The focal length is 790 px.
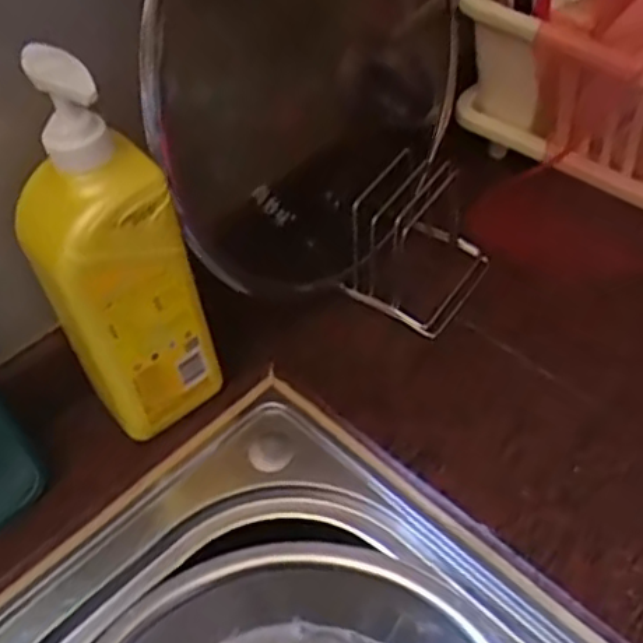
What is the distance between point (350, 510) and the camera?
56.4 cm

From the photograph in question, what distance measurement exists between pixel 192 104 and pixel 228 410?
0.310 m

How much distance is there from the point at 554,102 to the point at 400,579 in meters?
0.406

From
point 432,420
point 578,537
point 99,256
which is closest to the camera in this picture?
point 99,256

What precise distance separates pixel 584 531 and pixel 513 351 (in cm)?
15.3

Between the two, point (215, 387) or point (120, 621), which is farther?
point (215, 387)

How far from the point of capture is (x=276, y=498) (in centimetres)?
57.7

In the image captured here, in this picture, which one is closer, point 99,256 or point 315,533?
point 99,256

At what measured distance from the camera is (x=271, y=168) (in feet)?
2.356

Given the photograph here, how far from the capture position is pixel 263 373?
2.025 ft

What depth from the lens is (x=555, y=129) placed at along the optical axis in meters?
0.691

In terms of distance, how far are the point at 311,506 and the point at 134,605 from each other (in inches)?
5.54

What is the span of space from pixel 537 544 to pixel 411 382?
153 mm

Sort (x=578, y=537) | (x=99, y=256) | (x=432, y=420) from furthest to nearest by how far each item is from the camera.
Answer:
(x=432, y=420) > (x=578, y=537) > (x=99, y=256)

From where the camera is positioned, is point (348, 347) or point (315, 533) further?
point (348, 347)

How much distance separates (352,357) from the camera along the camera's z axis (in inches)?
24.47

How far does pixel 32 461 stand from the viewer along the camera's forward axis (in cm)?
54.0

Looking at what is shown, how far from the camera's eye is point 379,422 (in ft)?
1.924

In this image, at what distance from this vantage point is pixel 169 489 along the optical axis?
588mm

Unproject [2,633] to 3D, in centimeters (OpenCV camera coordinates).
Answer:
(-21.5, 21.0, 51.8)

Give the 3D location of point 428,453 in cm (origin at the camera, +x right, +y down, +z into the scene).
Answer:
(7.7, 9.5, 56.5)

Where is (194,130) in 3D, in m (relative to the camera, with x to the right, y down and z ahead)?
(-0.123, -0.185, 0.765)

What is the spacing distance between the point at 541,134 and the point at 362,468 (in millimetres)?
342
